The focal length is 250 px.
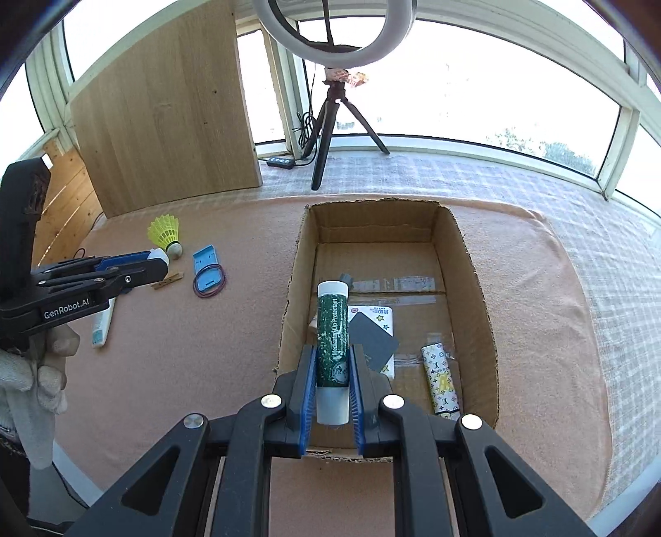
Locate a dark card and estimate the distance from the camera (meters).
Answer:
(374, 340), 0.217 meters

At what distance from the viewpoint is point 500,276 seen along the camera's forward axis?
0.279 meters

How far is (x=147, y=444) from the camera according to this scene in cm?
19.7

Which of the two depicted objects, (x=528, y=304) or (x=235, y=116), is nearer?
(x=528, y=304)

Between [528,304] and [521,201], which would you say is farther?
[521,201]

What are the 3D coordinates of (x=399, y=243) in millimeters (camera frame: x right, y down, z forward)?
(87, -55, 319)

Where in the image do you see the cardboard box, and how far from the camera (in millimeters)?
(475, 289), 208 millimeters

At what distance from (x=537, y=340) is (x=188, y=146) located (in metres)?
0.650

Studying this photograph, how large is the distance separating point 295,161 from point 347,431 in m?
0.503

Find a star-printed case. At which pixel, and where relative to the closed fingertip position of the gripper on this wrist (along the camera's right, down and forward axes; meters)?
(382,316), offset (0.046, -0.008, 0.105)

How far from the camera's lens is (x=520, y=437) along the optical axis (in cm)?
16.9

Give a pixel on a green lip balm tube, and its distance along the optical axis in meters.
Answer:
[333,347], 0.114 meters

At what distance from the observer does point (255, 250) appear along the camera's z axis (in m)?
0.349

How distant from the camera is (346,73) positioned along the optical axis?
0.284 m

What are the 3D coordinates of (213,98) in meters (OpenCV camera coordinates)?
(-0.210, -0.333, 0.322)

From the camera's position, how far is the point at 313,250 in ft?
1.025

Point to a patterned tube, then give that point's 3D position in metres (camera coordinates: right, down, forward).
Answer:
(441, 382), at (0.098, 0.087, 0.203)

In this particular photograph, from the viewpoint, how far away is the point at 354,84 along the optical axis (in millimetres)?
327

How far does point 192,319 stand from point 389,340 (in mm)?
245

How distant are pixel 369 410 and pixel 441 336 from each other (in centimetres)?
20.0

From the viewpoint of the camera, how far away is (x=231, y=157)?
409mm
